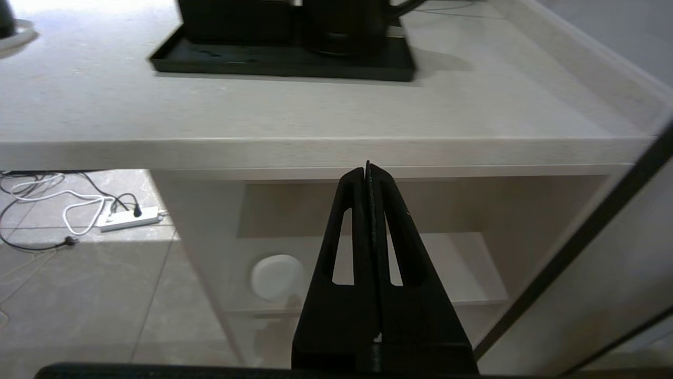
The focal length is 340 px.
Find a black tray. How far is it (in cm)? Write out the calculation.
Pixel: (181, 56)
Endpoints: (158, 48), (412, 58)
Size in the image = √((412 − 158)² + (58 − 48)²) = 254 px
Actual size ≈ 34.9 cm
Depth = focal length × actual size ÷ size in the image = 340 × 34.9 ÷ 254 = 46.7 cm
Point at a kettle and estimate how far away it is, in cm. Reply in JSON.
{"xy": [344, 24], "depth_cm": 46.1}
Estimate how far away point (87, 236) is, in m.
1.299
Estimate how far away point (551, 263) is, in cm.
57.2
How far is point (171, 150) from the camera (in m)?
0.341
